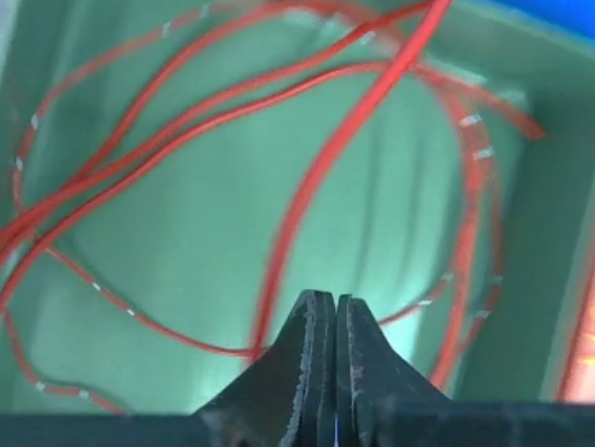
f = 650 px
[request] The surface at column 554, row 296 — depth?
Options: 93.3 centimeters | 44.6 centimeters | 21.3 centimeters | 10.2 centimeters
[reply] 21.3 centimeters
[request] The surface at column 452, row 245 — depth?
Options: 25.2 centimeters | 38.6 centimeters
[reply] 25.2 centimeters
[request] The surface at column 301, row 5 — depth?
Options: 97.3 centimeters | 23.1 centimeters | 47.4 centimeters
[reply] 23.1 centimeters
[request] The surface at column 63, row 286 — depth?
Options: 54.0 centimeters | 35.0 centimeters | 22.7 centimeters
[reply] 22.7 centimeters
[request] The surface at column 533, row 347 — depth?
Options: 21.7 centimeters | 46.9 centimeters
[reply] 21.7 centimeters
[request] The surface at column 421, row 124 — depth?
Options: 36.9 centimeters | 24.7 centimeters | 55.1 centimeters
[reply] 24.7 centimeters
